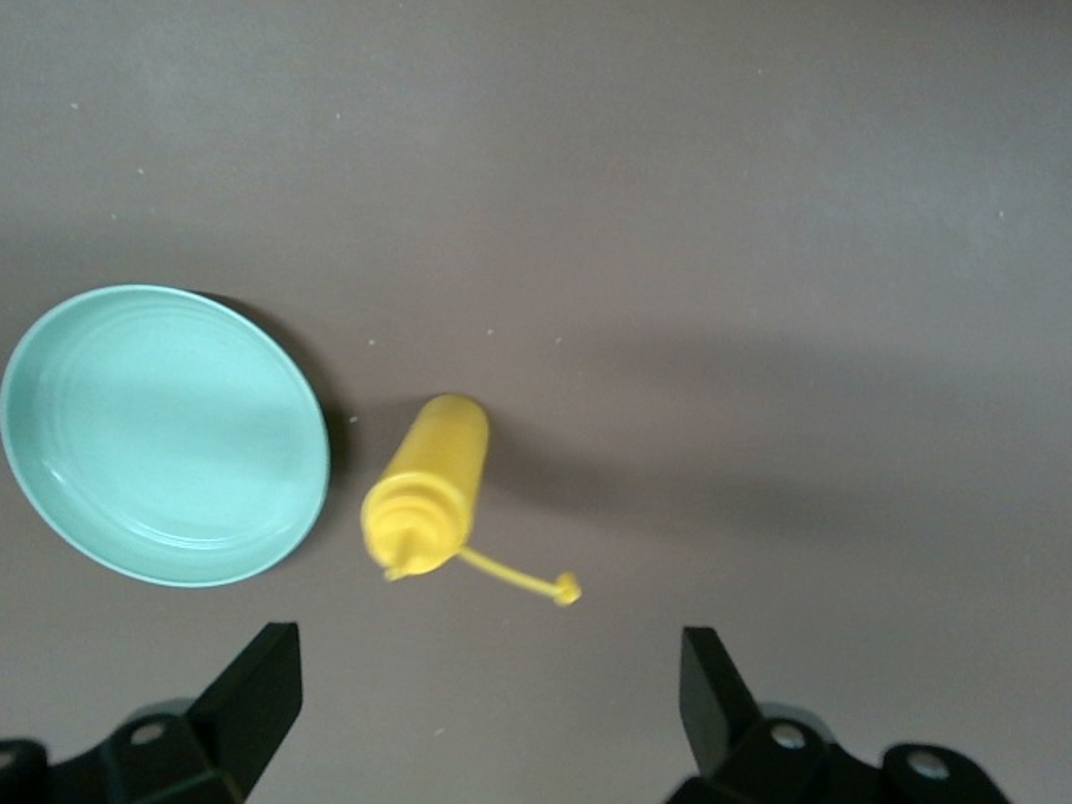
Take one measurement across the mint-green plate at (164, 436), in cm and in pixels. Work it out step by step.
Physical span ≈ 20.1 cm
Edge pixels: (11, 358), (318, 512)
Span in the image = √((318 - 11)² + (512 - 358)²) = 343 px
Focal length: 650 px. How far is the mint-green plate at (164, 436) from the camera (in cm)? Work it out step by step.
Depth = focal length · physical span / span in the image = 650 · 20.1 / 343 = 38.1 cm
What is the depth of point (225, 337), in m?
0.398
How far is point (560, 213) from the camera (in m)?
0.385
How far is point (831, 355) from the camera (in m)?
0.411
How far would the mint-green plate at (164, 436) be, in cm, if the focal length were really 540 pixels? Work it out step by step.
Depth = focal length · physical span / span in the image = 540 · 20.1 / 343 = 31.6 cm
